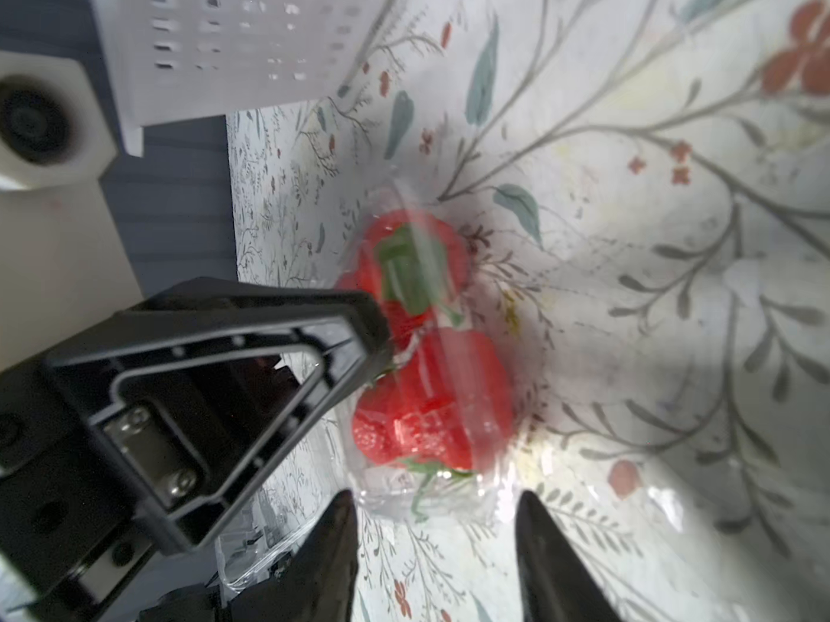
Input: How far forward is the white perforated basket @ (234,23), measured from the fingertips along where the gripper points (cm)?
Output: 11.3 cm.
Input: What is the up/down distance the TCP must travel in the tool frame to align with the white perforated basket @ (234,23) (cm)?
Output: 10.4 cm up.
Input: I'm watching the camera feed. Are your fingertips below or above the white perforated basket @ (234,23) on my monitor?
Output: Below.
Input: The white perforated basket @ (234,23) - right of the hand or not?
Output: No.
